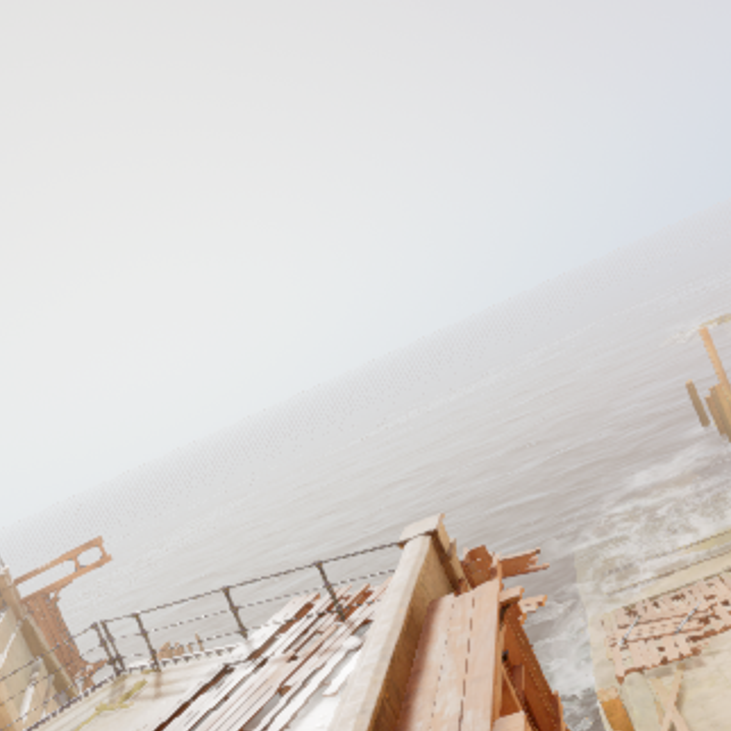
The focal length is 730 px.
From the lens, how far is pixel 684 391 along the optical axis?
48.8 metres

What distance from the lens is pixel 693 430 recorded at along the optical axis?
129 feet

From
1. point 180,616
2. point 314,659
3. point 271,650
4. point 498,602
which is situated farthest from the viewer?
point 180,616

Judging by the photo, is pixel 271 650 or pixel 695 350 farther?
pixel 695 350

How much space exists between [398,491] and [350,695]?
180ft

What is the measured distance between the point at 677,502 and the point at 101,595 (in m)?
64.1

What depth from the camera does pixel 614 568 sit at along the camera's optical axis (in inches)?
979

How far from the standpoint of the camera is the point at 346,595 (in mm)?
11390

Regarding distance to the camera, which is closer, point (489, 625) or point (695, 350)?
point (489, 625)

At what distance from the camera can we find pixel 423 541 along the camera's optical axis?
8276 millimetres

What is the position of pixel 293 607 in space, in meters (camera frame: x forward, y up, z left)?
(11.92, -3.96, 1.15)

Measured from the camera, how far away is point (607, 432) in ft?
156

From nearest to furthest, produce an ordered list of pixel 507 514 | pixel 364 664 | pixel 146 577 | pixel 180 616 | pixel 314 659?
pixel 364 664 → pixel 314 659 → pixel 507 514 → pixel 180 616 → pixel 146 577

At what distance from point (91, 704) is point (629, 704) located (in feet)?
37.7

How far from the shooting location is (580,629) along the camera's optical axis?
22722 mm

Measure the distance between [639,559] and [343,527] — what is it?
32.8 metres

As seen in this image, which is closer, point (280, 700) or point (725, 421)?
point (280, 700)

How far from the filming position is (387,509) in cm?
5460

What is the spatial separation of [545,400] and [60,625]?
5107 centimetres

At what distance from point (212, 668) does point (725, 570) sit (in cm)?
1617

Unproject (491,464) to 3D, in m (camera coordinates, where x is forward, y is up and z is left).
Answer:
(53.69, -7.34, -9.44)

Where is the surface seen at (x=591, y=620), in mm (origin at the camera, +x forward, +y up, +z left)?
(21628, -7659, -6806)

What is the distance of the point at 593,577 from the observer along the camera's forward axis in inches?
976
